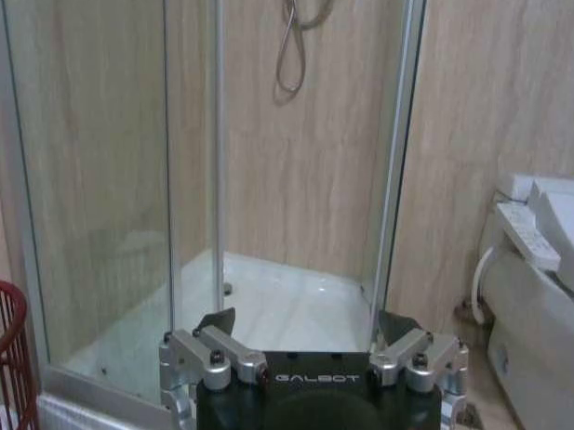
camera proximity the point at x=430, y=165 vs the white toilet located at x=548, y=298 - The white toilet located at x=548, y=298
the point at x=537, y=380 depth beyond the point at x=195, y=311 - 20.9 cm
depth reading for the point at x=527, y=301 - 90.5 cm
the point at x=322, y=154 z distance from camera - 136.0 cm
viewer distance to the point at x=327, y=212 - 139.4 cm
